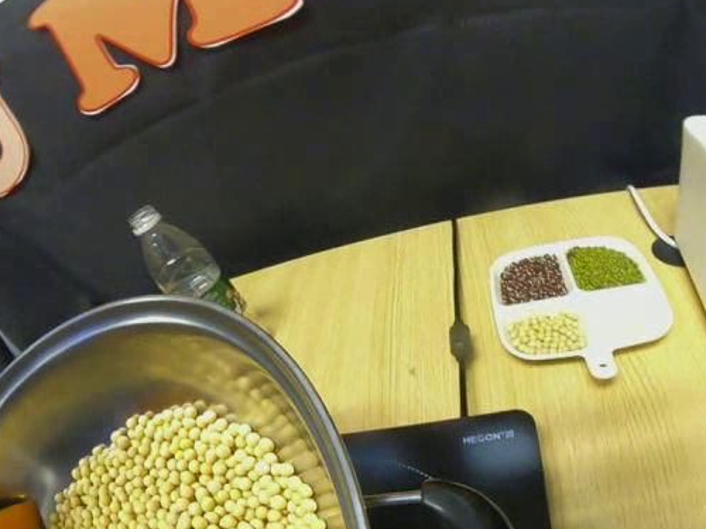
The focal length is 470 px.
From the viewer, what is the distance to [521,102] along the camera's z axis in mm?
548

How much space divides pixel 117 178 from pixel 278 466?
0.615 m

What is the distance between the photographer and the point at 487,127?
0.574 meters

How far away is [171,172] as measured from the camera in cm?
63.3

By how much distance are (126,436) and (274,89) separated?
49.8 cm

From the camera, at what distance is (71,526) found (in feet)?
0.580

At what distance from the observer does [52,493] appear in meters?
0.199

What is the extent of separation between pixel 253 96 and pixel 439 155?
256 millimetres

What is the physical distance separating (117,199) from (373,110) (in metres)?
0.395

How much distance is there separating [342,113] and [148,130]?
0.264 m

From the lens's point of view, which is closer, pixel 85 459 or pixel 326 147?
pixel 85 459

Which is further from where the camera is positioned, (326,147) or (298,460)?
(326,147)

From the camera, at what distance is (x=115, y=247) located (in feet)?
2.328

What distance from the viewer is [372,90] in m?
0.555

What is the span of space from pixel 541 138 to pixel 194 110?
44.8 cm

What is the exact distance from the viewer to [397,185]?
25.23 inches

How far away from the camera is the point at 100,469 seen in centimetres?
19.8

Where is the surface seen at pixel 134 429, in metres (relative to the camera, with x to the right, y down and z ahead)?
(-0.117, 0.088, 0.211)

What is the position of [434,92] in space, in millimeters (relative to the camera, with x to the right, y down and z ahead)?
(91, -255, 552)

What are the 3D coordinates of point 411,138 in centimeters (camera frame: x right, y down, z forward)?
(7.0, -19.1, 59.3)

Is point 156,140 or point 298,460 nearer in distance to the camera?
point 298,460
